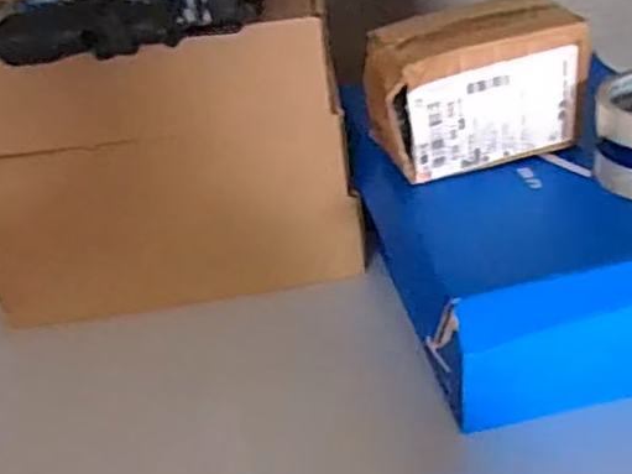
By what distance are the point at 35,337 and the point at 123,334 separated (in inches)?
3.01

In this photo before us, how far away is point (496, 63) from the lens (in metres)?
0.562

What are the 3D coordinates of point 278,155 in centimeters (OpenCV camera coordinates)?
(-3.0, -6.6, 64.5)

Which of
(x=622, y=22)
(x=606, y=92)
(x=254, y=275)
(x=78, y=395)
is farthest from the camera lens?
(x=622, y=22)

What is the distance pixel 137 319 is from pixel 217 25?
268mm

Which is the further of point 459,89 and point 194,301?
point 194,301

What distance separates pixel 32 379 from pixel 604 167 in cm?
46.5

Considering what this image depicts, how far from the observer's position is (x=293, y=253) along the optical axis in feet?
2.301

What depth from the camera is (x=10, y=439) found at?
0.599m

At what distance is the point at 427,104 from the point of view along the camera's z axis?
55.9cm

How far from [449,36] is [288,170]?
168mm

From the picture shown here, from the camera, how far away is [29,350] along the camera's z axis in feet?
2.212

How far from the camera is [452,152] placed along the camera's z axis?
582 mm

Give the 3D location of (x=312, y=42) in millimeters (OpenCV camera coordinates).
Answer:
(-3, -142, 586)

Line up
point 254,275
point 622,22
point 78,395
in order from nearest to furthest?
point 78,395, point 254,275, point 622,22

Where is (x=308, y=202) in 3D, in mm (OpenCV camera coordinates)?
(-6, -29, 670)

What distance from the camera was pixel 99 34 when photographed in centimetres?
52.8

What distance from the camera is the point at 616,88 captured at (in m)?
0.570

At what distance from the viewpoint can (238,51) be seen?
0.584 m

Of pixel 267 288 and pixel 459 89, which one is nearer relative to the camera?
pixel 459 89

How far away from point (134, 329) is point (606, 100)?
41.6 cm

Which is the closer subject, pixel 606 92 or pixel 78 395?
pixel 606 92

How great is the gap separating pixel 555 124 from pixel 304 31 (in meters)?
0.200
